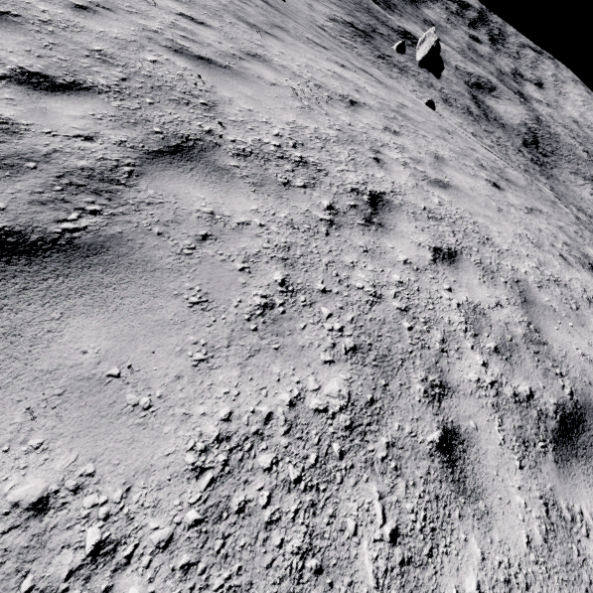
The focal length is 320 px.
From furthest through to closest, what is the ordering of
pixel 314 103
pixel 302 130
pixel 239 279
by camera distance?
pixel 314 103, pixel 302 130, pixel 239 279

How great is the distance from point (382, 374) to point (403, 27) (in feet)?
321

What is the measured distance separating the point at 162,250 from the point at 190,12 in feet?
20.0

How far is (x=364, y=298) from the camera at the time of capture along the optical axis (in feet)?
8.38

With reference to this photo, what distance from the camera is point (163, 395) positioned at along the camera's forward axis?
1527mm

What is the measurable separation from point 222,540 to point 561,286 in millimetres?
5428

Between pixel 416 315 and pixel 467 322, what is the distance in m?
0.62

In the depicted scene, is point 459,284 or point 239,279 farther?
point 459,284

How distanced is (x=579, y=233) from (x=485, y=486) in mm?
10242

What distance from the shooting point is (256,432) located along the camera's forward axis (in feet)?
5.22

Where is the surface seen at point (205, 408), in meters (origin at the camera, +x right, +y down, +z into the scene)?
(-0.44, 0.54, 1.56)

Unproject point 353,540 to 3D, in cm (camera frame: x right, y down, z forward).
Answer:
(26, 110, 146)

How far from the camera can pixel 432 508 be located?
5.54 ft

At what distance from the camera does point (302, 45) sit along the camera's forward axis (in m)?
8.40

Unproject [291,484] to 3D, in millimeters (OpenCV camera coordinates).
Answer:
(-21, 872, 1507)

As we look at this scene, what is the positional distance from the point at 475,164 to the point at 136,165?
8.77 meters

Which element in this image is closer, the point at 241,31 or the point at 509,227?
the point at 509,227

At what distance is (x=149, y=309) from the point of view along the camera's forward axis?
1.77 metres

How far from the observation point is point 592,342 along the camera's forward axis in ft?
12.3

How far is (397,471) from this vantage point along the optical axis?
174 cm

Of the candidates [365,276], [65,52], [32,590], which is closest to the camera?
[32,590]

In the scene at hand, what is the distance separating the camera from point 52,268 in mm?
1695

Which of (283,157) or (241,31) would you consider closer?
(283,157)
